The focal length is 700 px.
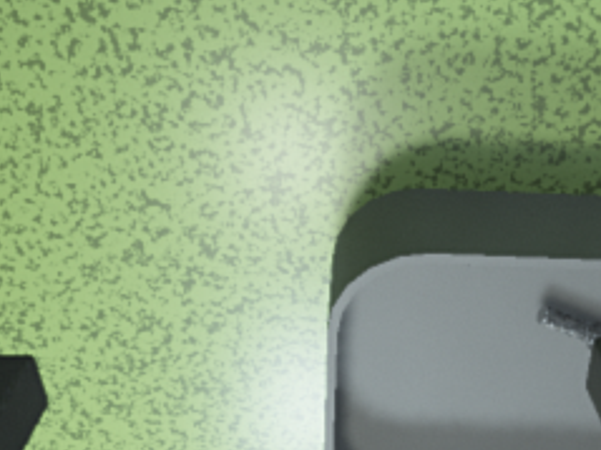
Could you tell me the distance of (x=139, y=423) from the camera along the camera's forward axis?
333 millimetres

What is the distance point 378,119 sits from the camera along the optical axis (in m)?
0.253

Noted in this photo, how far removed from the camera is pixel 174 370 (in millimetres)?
316

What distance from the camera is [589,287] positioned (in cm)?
27.6

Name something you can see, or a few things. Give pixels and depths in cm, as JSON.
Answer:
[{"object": "tray", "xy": [504, 388], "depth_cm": 30.4}, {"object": "bolt", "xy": [574, 325], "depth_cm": 27.5}]
